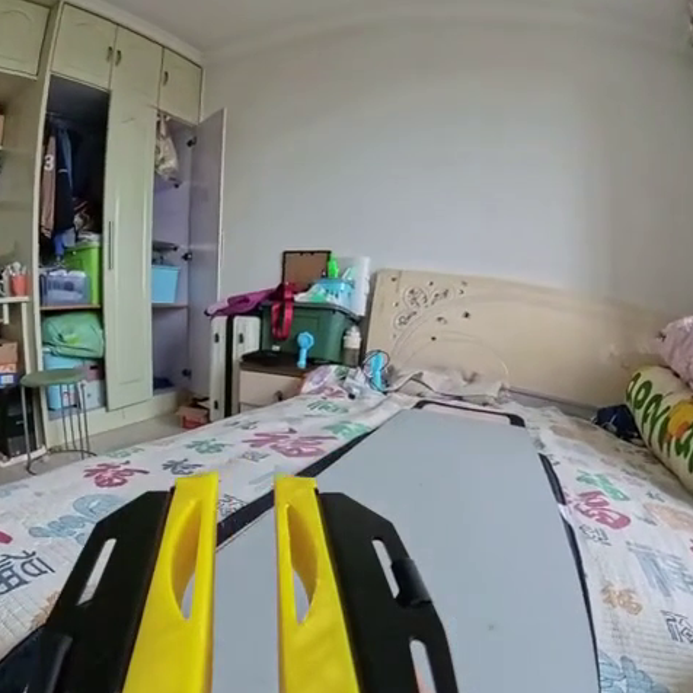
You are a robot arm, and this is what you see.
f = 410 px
Operator: What's the distance from my viewpoint to point (2, 277)? I need it in m. Return JSON.
Robot: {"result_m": 2.71}
Operator: Camera distance of point (540, 591)? I need it in m. Return JSON.
Robot: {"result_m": 0.58}
Operator: Is point (251, 204) more than 6 m from where the picture was taken? Return JSON.
Robot: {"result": false}
Operator: what's the gap in depth from point (470, 478) to point (447, 344)
I need it in m. Return JSON.
Robot: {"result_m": 2.29}
Operator: how about point (390, 179), is it farther than 1.5 m from the camera
Return JSON.
Robot: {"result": true}
Operator: From the camera, how far is point (99, 134)? I need it in m. Return JSON.
Robot: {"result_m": 3.40}
